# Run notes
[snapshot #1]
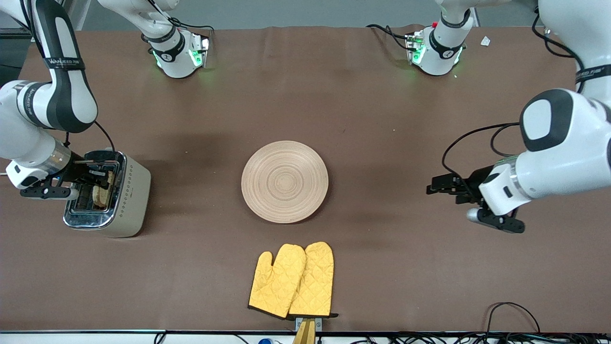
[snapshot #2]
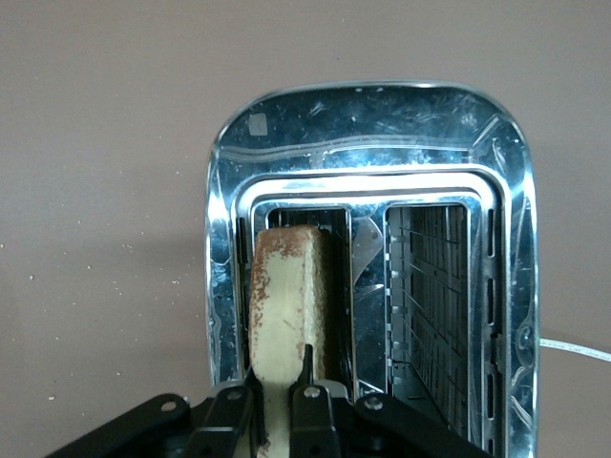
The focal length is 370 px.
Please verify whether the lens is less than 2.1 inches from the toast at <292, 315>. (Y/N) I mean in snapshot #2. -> N
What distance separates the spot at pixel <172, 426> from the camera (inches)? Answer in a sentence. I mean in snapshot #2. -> The depth is 4.1 inches.
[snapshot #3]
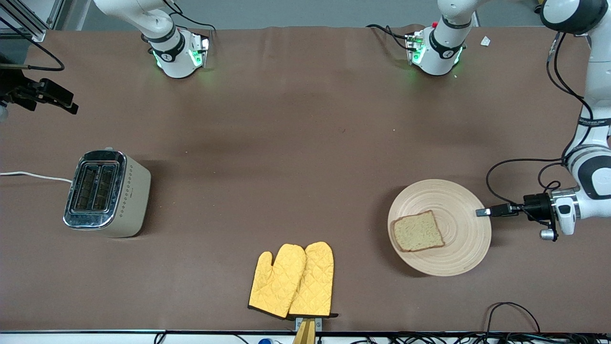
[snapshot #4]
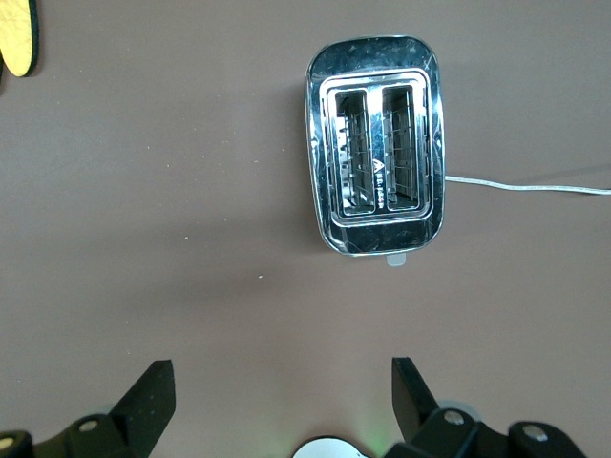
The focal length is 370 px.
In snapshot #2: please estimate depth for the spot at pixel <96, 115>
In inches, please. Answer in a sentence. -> It's roughly 13.6 inches from the lens.
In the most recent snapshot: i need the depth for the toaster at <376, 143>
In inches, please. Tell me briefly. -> About 16.6 inches from the camera.
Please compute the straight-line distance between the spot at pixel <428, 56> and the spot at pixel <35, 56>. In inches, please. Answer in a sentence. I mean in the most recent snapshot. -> I'd say 22.6 inches.
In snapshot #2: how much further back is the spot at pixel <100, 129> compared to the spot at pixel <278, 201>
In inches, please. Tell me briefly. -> Approximately 7.1 inches.
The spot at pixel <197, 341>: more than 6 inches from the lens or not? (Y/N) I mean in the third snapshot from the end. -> Y
